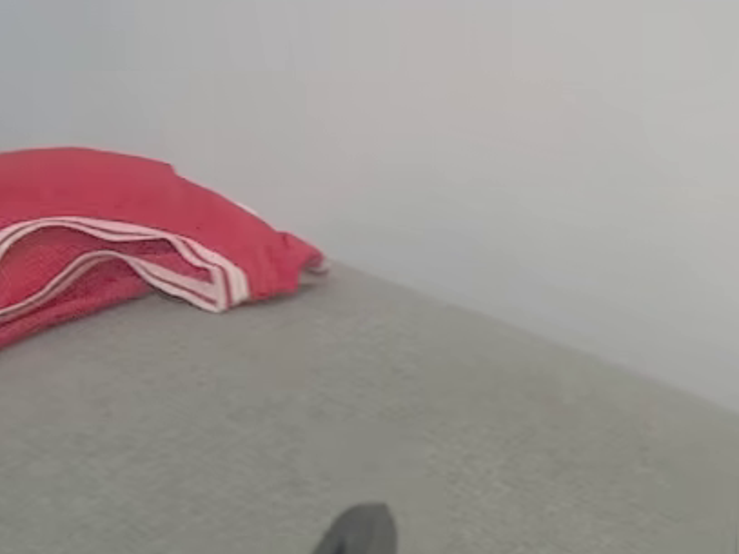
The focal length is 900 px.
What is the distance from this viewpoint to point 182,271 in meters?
0.528

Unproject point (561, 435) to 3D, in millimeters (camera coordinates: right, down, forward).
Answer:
(83, 70, 385)

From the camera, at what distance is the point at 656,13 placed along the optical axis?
522 millimetres

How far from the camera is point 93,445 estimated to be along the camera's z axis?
402mm

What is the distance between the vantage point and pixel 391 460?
0.373 metres

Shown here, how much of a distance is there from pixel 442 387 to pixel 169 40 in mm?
466

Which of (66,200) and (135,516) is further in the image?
(66,200)

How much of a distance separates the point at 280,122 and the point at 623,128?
302mm

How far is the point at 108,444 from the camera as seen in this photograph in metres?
0.403

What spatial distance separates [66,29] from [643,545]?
0.658 m

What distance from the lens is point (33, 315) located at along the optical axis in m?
0.503

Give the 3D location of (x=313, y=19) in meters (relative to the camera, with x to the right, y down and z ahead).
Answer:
(-0.038, -0.185, 0.697)

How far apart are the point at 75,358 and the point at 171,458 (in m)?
0.111

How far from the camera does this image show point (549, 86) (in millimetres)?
587

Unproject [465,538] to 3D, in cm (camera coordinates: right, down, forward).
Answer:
(3.4, 9.7, 32.6)

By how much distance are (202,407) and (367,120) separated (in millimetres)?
336

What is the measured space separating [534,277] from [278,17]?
0.274 m

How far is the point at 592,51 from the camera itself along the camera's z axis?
558 mm

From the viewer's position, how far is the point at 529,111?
603 mm

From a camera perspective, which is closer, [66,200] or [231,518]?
[231,518]
